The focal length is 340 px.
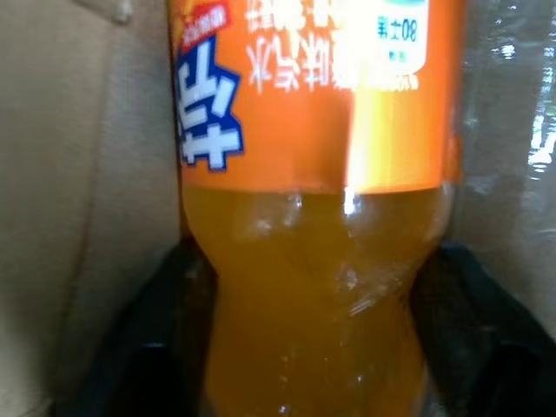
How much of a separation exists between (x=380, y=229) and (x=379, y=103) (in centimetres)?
2.4

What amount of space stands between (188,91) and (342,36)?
0.030 metres

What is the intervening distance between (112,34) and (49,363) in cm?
6.8

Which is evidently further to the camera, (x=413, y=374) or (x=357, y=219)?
(x=413, y=374)

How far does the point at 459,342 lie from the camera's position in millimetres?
69

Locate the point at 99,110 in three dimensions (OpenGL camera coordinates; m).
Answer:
(-0.035, 0.020, -0.069)

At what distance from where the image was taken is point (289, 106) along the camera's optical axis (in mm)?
61

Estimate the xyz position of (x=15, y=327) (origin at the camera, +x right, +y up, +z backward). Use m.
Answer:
(-0.048, -0.022, -0.064)

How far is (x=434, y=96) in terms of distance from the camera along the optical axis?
0.211 ft

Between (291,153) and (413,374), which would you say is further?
(413,374)

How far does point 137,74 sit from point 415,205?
0.065 metres

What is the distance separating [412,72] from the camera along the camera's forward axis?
0.200 feet

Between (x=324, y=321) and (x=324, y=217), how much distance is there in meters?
0.026

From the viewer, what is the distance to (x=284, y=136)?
0.062 metres

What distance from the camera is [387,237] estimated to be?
6.9cm

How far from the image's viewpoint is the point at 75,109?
0.066 metres

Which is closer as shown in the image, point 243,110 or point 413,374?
point 243,110

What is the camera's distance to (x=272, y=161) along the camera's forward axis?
0.208 ft

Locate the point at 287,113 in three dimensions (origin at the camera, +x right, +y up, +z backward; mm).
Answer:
(3, 17, -61)

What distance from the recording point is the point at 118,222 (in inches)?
2.97
